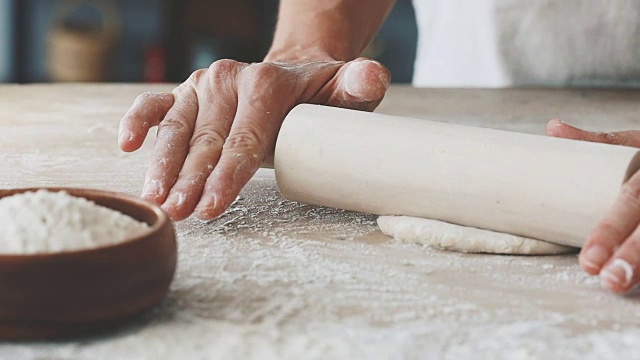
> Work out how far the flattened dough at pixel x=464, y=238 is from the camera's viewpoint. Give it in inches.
32.2 in
